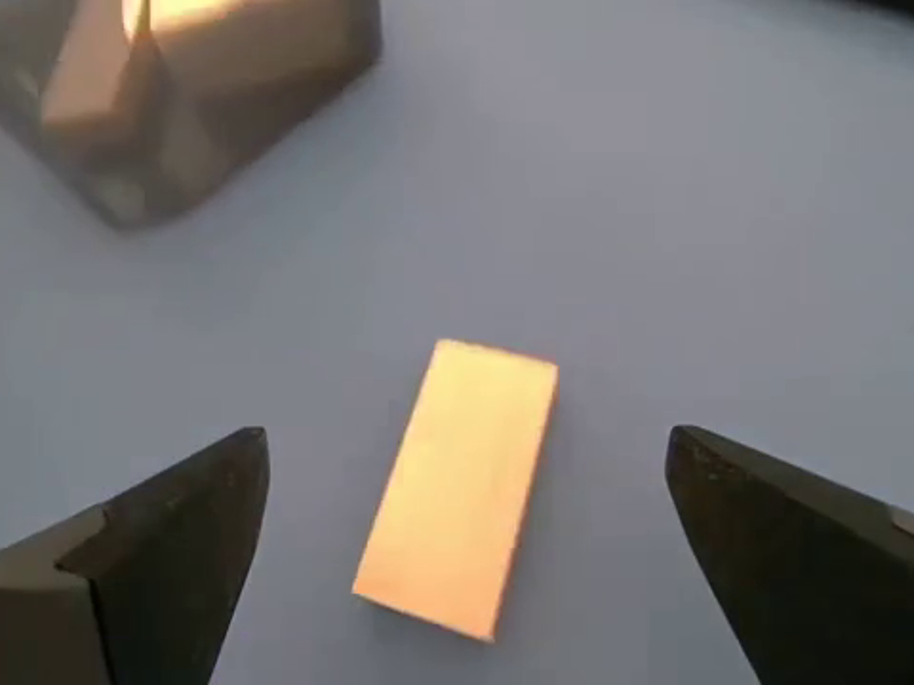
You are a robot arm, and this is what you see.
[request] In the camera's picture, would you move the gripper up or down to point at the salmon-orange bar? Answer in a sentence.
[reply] Per the wrist feed, pointing the jaws at the salmon-orange bar needs a move down.
